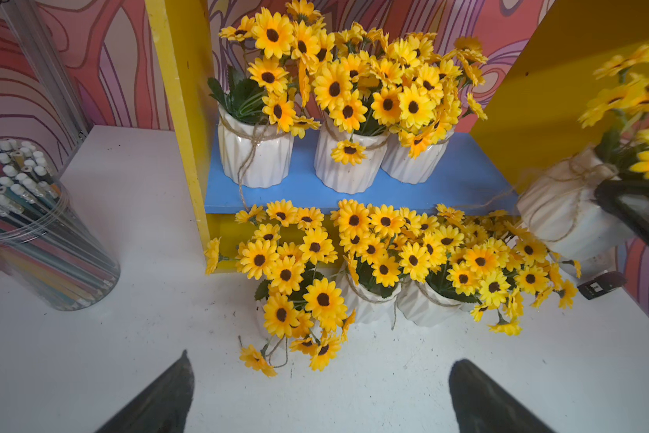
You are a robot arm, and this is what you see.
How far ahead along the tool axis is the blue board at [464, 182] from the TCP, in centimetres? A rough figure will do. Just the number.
35
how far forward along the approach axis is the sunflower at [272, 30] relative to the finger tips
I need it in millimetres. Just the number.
206
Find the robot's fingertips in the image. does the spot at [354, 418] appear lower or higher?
lower
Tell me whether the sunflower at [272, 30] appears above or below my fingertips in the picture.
above
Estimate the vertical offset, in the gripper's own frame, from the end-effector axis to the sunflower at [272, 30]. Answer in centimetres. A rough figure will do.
13 up
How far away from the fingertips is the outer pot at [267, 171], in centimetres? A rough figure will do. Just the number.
25
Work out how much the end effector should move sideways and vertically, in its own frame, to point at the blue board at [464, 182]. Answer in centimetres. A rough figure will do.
24 to the right / 5 down
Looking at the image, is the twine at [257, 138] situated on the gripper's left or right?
left
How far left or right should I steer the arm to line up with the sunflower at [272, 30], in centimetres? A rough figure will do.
4 to the left
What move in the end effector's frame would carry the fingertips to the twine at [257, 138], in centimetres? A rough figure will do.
7 to the left / 4 up / 23 forward
